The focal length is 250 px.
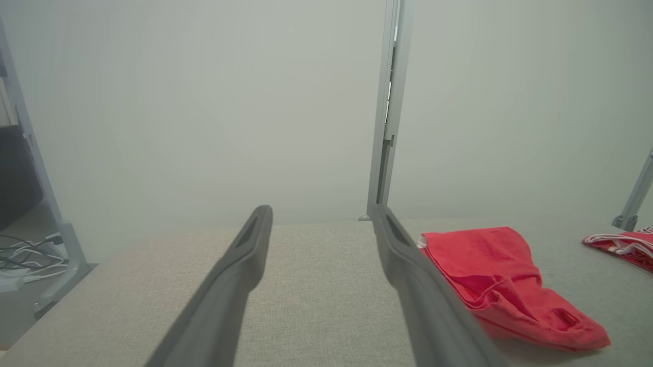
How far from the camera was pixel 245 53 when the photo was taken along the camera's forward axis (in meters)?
0.59

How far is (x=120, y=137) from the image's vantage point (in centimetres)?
60.2

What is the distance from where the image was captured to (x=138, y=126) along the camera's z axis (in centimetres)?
60.2

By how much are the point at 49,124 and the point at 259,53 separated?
521 mm

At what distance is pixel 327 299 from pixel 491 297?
16.5cm

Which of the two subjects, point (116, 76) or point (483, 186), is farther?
point (483, 186)

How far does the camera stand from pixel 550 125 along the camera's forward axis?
72.6 centimetres

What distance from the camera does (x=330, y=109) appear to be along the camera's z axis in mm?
663

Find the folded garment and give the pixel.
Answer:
(499, 275)

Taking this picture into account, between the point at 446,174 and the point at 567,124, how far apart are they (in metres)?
0.39

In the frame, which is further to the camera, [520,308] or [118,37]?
[118,37]

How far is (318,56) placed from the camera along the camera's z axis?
2.012 ft

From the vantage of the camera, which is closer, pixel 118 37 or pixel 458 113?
pixel 118 37

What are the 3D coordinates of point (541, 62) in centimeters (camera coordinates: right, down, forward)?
(58.7, -31.3, 66.5)

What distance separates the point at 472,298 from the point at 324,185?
0.53 metres

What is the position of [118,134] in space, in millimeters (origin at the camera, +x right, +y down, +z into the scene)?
(-503, -103, 599)

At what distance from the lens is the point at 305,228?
0.47 metres

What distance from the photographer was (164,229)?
724mm
